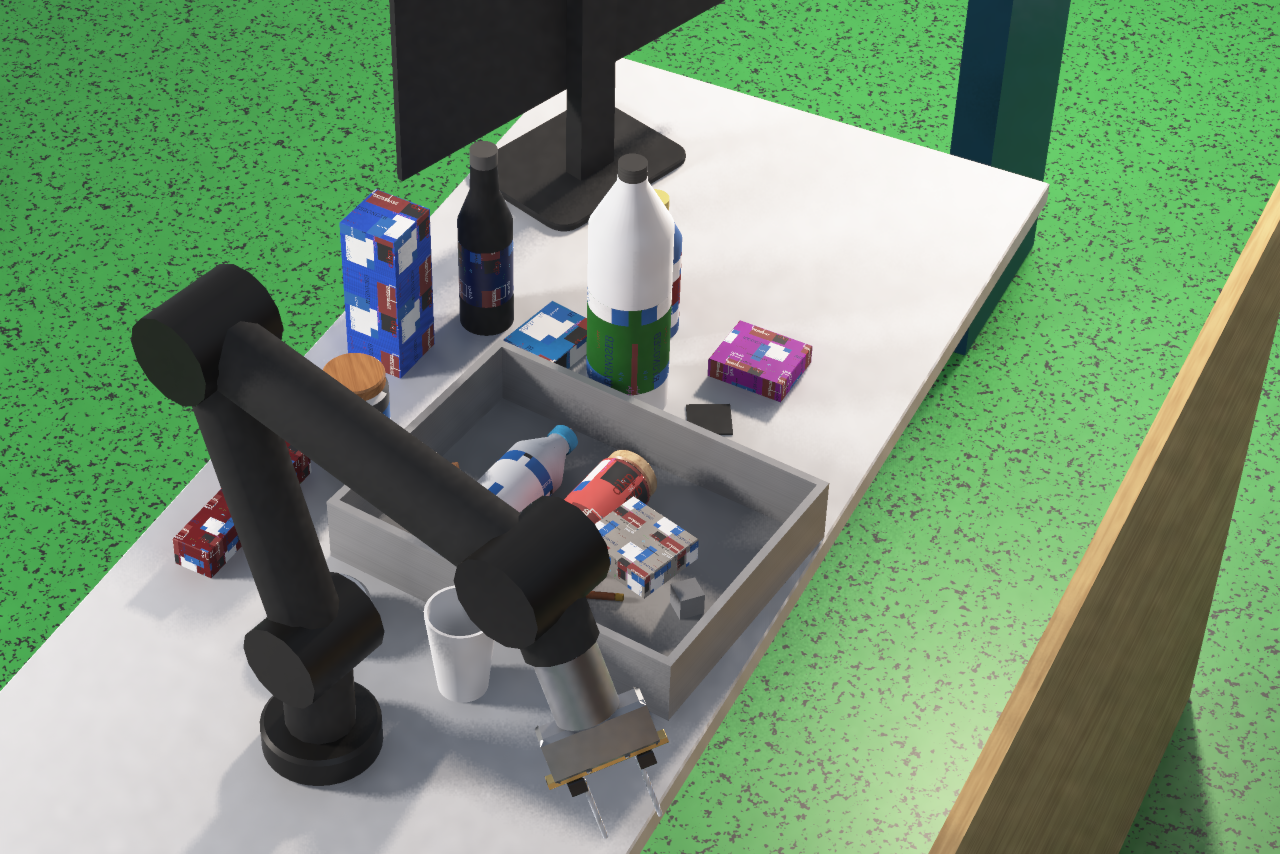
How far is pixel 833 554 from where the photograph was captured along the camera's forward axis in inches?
150.26

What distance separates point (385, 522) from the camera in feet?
8.670

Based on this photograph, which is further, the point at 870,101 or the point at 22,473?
the point at 870,101

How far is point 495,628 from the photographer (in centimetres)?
215.6

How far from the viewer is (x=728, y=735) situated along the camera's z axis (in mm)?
3559

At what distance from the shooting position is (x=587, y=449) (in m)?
2.835

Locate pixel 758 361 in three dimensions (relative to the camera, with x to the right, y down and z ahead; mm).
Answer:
(128, -71, 2913)

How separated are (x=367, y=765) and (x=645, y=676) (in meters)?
0.272

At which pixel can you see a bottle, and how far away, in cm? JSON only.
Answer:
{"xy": [630, 287], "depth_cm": 274.6}

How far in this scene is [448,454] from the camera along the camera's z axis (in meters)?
2.824

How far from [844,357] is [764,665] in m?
0.803

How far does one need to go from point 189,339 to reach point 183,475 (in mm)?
1726

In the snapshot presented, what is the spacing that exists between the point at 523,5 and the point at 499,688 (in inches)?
32.09

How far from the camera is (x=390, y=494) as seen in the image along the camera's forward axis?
2175 millimetres

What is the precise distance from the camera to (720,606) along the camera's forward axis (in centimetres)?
256.7

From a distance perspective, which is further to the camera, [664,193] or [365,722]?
[664,193]

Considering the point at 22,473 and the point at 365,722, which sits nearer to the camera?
the point at 365,722

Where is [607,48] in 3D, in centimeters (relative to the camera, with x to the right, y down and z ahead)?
(-3.7, -43.2, 308.3)
